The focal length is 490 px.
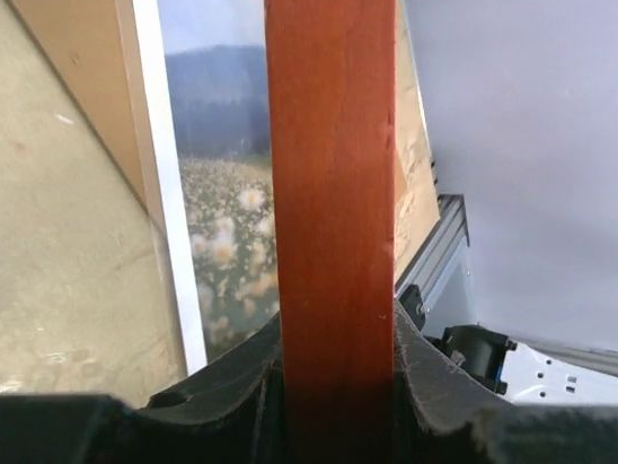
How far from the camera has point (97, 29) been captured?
0.28m

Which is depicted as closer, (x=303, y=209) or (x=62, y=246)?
(x=303, y=209)

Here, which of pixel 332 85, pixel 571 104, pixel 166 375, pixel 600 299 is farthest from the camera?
pixel 600 299

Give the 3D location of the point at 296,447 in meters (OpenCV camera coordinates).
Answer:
(-0.002, 0.038, 0.086)

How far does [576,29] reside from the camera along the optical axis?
0.53m

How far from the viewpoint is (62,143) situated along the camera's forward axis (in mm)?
274

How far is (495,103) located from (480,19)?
0.11m

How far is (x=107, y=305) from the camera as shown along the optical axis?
0.992ft

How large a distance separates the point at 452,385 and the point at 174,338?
0.952ft

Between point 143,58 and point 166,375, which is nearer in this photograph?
point 143,58

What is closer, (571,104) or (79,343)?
(79,343)

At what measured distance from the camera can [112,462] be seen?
0.04 meters

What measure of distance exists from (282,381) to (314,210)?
1.34 inches

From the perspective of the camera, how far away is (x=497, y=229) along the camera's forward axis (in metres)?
0.74

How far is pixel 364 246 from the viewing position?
0.247ft

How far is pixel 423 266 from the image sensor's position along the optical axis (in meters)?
0.66

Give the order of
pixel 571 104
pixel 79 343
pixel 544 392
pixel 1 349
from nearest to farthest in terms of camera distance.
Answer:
pixel 1 349
pixel 79 343
pixel 544 392
pixel 571 104

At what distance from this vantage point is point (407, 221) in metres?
0.61

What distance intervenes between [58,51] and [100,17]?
33 mm

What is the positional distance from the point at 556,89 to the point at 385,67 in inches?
24.11

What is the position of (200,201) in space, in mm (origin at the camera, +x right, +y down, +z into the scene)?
(-73, -21, 344)

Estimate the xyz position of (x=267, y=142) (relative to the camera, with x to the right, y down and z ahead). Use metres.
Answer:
(-0.031, -0.071, 0.391)
